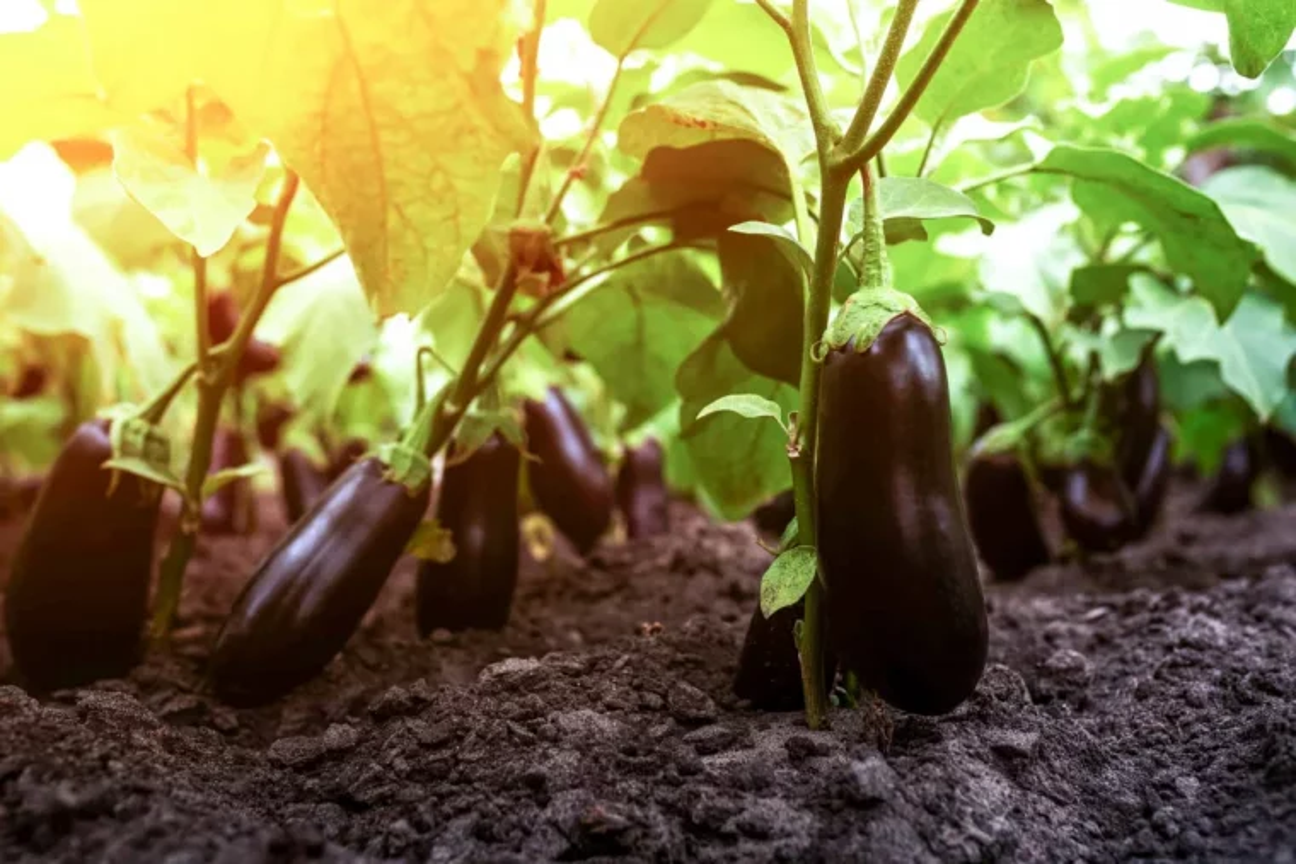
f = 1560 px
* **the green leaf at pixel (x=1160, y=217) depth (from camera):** 956 millimetres.
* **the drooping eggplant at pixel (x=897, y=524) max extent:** 175 millimetres.
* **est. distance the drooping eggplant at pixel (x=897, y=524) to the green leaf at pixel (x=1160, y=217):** 370 millimetres.
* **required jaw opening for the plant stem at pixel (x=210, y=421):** 13 millimetres.
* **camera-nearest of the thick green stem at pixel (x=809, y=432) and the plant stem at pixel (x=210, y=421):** The thick green stem.
